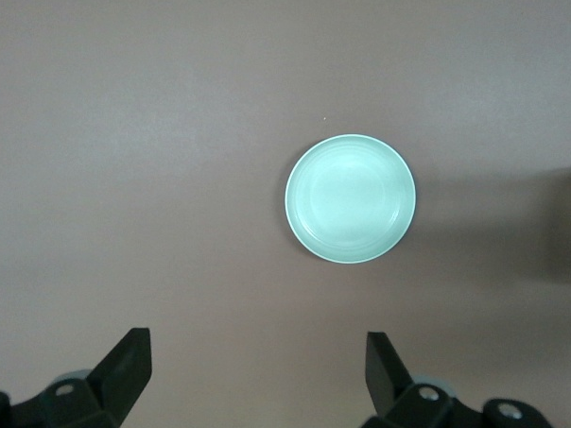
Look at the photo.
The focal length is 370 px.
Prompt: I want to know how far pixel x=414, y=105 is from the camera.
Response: 51.4 centimetres

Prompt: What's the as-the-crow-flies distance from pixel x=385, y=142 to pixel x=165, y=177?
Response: 32.3 centimetres

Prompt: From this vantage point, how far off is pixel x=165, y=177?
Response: 53.9 centimetres

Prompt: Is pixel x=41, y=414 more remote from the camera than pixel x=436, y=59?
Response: no

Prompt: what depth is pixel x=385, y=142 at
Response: 52.3 centimetres

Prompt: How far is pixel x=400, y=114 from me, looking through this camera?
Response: 51.7 centimetres

